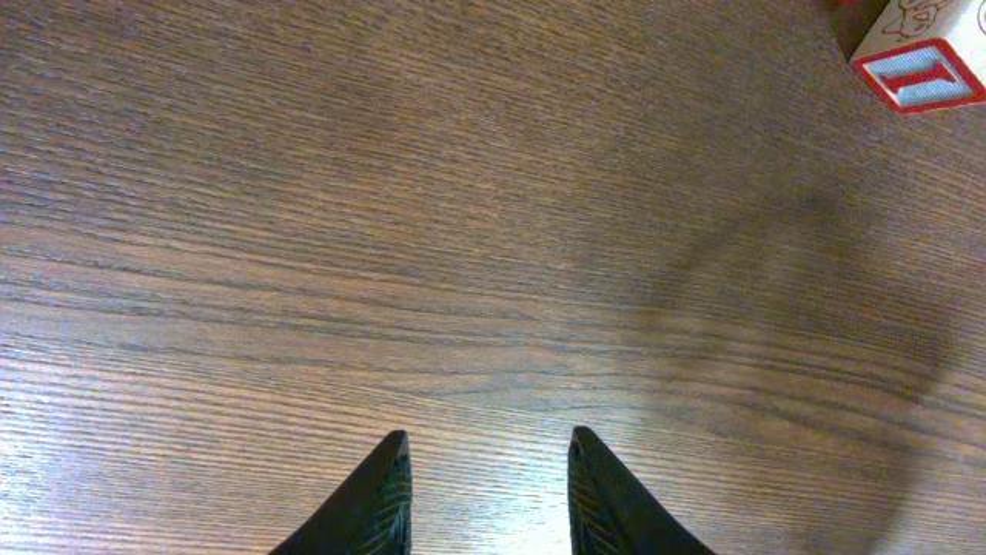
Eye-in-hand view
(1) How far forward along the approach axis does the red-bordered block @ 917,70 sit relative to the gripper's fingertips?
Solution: Approx. 9.9 centimeters.
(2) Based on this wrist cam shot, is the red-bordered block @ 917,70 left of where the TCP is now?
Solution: No.
